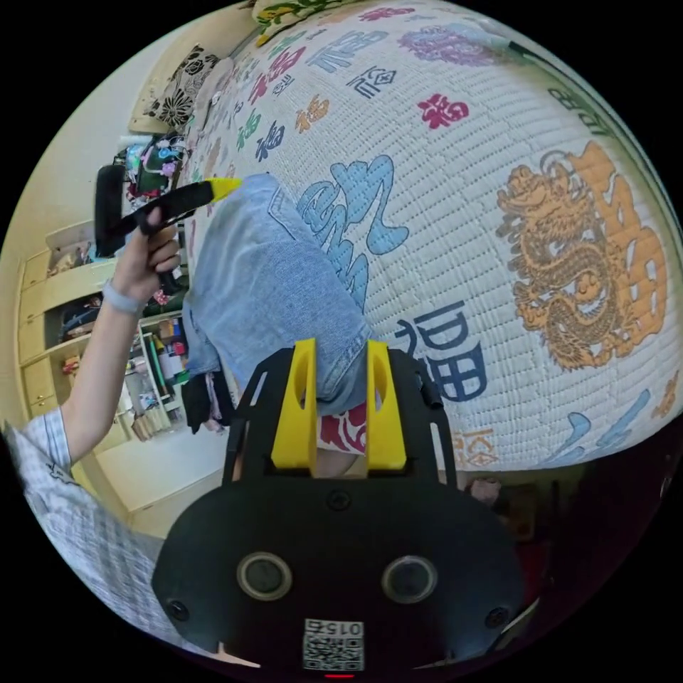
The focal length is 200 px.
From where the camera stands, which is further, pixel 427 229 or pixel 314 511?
pixel 427 229

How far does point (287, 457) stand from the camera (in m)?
0.061

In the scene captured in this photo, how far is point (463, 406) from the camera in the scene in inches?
6.12

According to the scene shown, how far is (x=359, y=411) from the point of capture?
0.804 ft

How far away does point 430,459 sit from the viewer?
0.195ft

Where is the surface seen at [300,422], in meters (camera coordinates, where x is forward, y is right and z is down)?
(0.072, -0.017, 0.028)

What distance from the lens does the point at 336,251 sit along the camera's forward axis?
201 millimetres

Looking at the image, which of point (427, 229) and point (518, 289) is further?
point (427, 229)

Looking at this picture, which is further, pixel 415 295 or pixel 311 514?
pixel 415 295

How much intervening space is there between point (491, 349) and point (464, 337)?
0.078 ft

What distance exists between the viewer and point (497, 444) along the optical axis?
140 millimetres

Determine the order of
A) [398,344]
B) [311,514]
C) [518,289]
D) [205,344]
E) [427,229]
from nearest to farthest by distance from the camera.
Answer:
1. [311,514]
2. [518,289]
3. [427,229]
4. [398,344]
5. [205,344]

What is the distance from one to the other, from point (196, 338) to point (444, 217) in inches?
30.14

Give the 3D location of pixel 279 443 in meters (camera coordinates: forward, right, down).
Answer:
(0.065, -0.023, 0.034)

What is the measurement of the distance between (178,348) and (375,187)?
2.788m

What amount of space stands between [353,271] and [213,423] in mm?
722

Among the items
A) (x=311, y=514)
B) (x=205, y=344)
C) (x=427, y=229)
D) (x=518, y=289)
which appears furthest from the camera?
(x=205, y=344)

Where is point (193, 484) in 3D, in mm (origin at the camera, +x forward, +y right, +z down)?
(1851, -2011, 1822)

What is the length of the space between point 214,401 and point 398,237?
763 mm

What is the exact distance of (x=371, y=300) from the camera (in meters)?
0.191

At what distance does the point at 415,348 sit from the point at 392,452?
4.99 inches

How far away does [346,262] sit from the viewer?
0.647 ft

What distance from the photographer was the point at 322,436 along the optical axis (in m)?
0.319
